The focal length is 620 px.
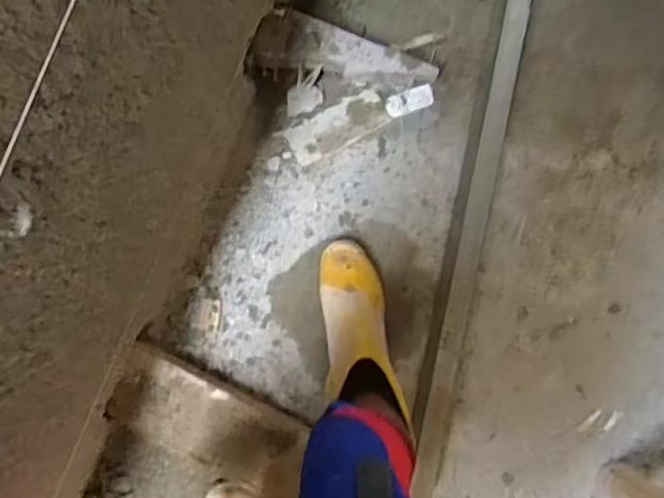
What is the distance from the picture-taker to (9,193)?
1.383 ft

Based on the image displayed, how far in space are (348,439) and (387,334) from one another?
50.4cm

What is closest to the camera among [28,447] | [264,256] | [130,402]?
[28,447]

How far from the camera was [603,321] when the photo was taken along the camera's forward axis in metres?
1.15

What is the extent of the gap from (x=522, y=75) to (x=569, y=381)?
55.6 cm

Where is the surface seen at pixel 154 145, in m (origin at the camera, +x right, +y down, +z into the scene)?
(-0.201, -0.117, 0.697)

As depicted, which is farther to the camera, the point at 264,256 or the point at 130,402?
the point at 264,256

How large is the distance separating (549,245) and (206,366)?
0.65m

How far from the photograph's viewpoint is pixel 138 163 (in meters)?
0.67

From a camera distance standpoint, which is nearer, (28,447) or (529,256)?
(28,447)

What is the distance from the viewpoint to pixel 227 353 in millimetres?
1101

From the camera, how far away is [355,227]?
3.723 ft

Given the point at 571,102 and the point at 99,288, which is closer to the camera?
the point at 99,288

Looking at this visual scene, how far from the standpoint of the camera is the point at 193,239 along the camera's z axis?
106.5 centimetres

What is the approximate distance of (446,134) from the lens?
1.14 metres

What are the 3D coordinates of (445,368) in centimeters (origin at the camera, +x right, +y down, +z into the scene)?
(18.3, 19.6, 102.6)

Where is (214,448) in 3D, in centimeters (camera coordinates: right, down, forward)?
(-19.6, 33.4, 102.3)

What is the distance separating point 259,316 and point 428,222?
350mm

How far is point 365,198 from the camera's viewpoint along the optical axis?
1.14m

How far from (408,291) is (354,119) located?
0.32 metres

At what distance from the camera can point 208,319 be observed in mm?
1100

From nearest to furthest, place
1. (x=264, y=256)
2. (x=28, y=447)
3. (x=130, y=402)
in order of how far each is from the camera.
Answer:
(x=28, y=447) → (x=130, y=402) → (x=264, y=256)

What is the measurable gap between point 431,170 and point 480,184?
0.12 m
